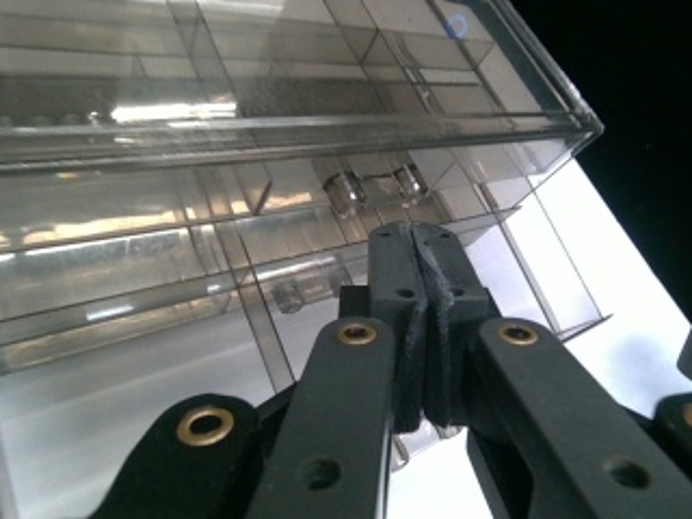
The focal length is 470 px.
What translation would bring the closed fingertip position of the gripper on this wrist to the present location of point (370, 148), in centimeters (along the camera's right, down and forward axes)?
(-1.0, -3.3, 2.0)

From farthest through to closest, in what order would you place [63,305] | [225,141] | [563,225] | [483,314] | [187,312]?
1. [563,225]
2. [187,312]
3. [63,305]
4. [225,141]
5. [483,314]

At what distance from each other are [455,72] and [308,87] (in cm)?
7.7

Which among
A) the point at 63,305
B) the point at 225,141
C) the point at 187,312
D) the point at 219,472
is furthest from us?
the point at 187,312

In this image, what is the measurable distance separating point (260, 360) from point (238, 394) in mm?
17

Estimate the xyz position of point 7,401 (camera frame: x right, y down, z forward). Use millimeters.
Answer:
(-109, 46, 158)

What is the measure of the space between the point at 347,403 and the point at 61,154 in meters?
0.073

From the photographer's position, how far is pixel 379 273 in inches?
3.70

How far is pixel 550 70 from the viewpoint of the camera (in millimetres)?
196

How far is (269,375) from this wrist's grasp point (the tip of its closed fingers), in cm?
10.2

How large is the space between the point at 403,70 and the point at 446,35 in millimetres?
35

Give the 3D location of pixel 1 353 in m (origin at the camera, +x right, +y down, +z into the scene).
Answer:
(-0.112, 0.031, 0.159)

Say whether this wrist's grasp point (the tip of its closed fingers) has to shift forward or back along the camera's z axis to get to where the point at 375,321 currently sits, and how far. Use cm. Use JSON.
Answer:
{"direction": "back", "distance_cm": 3.2}

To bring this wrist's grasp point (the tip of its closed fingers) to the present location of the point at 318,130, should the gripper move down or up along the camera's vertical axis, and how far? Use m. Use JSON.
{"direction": "up", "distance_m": 0.035}

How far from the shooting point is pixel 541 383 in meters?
0.062

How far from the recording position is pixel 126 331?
0.181 m

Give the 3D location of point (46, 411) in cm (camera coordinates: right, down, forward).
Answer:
(-9.9, 5.0, 16.1)

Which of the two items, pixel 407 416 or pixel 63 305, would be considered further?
pixel 63 305

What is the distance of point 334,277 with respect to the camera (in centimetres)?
22.4

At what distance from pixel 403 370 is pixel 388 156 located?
7.6 cm

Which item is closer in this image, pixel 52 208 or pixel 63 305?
pixel 52 208

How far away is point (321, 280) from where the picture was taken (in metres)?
0.221

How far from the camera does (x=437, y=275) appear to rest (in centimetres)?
9.1

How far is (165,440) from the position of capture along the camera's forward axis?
5.8 cm

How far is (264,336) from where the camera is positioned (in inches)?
7.87

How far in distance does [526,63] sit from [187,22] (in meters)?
0.140

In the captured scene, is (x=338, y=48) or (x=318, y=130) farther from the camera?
(x=338, y=48)
